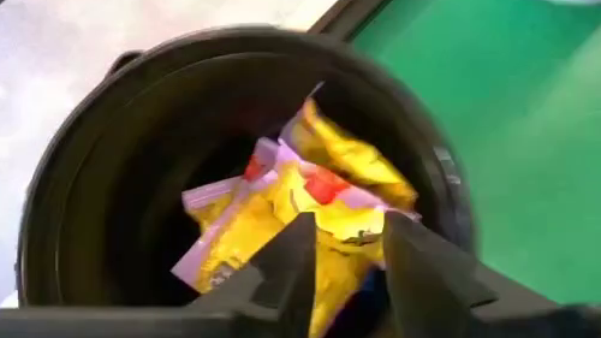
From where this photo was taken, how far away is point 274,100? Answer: 17.0 cm
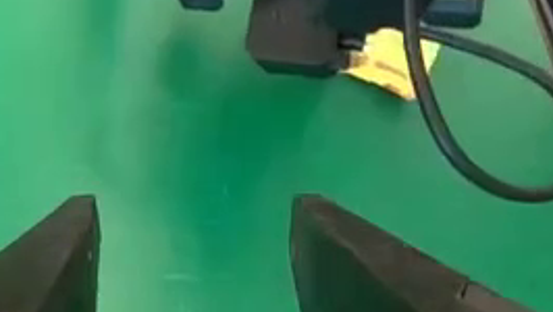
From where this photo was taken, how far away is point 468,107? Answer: 50.9 cm
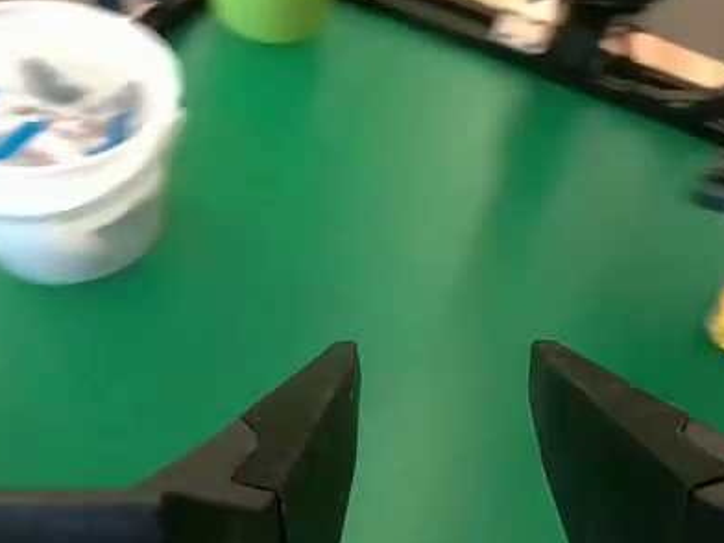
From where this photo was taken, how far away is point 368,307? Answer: 41.7 cm
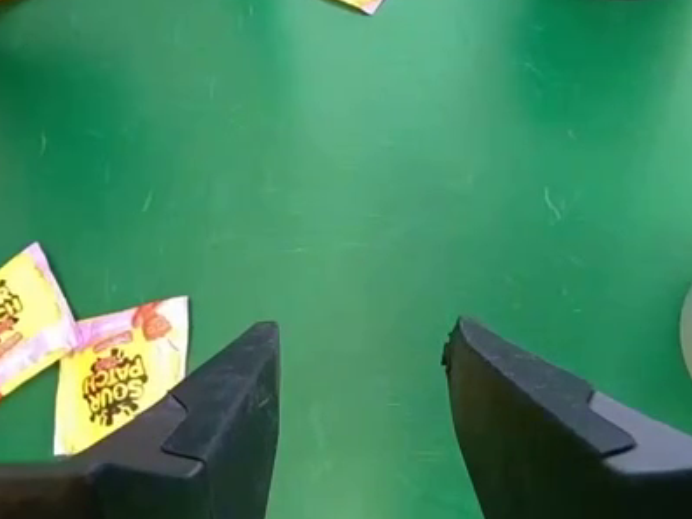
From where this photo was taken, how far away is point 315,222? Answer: 34.6 cm
